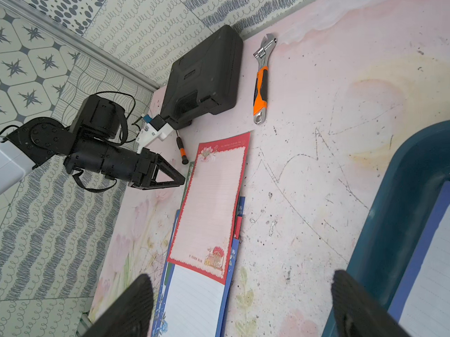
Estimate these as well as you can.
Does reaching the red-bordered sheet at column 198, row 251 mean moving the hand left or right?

left

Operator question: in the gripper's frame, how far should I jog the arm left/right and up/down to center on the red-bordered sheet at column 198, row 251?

left by 78 mm / down by 266 mm

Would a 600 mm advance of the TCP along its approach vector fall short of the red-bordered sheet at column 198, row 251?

no

